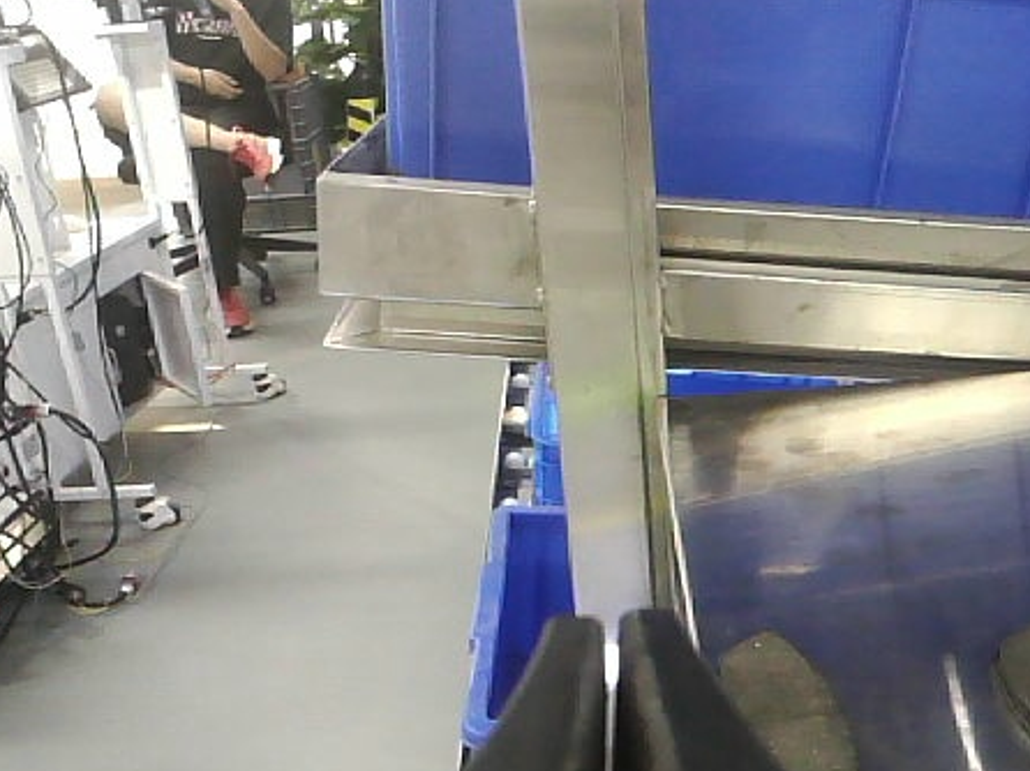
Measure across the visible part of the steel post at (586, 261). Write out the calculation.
Actual span ≈ 6.4 cm
Edge pixels: (542, 265), (660, 257)
Apparent span = √((660 − 542)² + (265 − 257)²) = 118 px
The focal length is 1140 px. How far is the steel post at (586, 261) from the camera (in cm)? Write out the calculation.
Distance from the camera = focal length × actual span ÷ apparent span = 1140 × 6.4 ÷ 118 = 61.8 cm
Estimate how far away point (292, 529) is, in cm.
211.6
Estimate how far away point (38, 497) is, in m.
1.92
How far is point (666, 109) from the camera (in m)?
0.71
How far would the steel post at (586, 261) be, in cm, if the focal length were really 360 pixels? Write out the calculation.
Distance from the camera = focal length × actual span ÷ apparent span = 360 × 6.4 ÷ 118 = 19.5 cm
